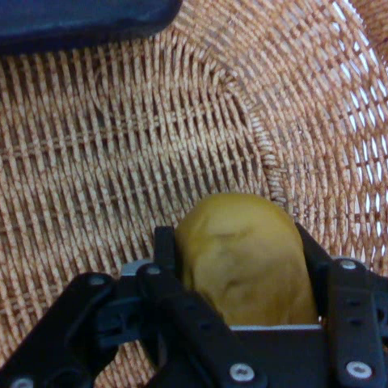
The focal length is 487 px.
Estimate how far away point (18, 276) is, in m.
0.190
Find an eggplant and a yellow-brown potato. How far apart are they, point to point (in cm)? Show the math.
Eggplant: at (11, 25), depth ≈ 17.0 cm
Yellow-brown potato: at (242, 259), depth ≈ 15.5 cm
Offset in the image plane ≈ 11.0 cm
Depth offset = 17.0 - 15.5 = 1.5 cm
Straight-line distance = √(offset in the image plane² + depth offset²) = √(11.0² + 1.5²) = 11.1 cm
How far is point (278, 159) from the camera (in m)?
0.232
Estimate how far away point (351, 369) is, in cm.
9.3
